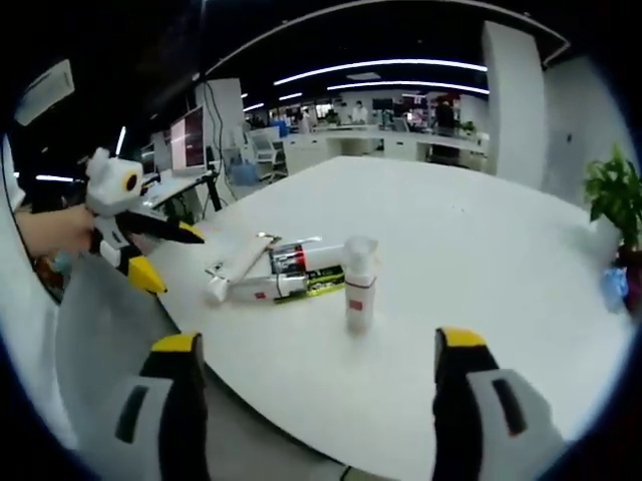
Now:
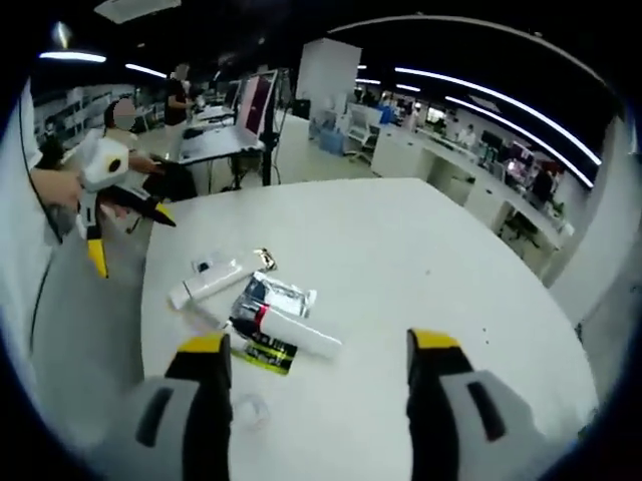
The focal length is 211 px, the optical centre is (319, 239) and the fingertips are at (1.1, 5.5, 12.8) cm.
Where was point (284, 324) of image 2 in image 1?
[322, 254]
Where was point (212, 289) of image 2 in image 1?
[242, 269]
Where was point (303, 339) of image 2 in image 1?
[341, 257]
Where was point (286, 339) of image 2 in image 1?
[328, 264]
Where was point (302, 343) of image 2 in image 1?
[342, 259]
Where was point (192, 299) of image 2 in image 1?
[231, 280]
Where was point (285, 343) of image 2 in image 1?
[330, 267]
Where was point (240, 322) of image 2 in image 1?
[286, 270]
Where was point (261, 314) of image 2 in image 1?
[301, 254]
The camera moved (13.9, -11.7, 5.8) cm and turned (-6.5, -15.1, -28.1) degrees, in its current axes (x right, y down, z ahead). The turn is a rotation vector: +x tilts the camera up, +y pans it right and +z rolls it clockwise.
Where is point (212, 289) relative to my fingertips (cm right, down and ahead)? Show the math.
Match in image 1: (242, 269)
Lens distortion: too large to triangulate
Depth by eye ~ 31.5 cm
Right of the camera ~ -18.0 cm
Down from the camera ~ 8.3 cm
From the fingertips = (right, down, depth) - fingertips = (-18.0, 8.3, 31.5) - (1.1, 5.5, 12.8) = (-19.1, 2.8, 18.7) cm
Between the fingers? no
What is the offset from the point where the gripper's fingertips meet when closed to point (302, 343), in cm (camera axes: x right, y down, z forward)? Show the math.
Match in image 1: (342, 259)
Lens distortion: small
With the camera's turn undone = (342, 259) rotated by (6.5, 15.1, 28.1) degrees = (391, 259)
Parallax in x = 391 - 302 = 89 px
Pixels from centre = 391 - 319 = 72 px
Depth = (focal length * move right - pixels from centre * move ahead) / parallax = (211 * 13.9 - 72 * 5.8) / 89 = (2932.9 - 417.6) / 89 = 2515.3 / 89 = 28.3 cm
Right of the camera ~ -2.4 cm
Down from the camera ~ 15.3 cm
From the fingertips = (right, down, depth) - fingertips = (-2.4, 15.3, 28.3) - (1.1, 5.5, 12.8) = (-3.5, 9.8, 15.5) cm
Between the fingers? no
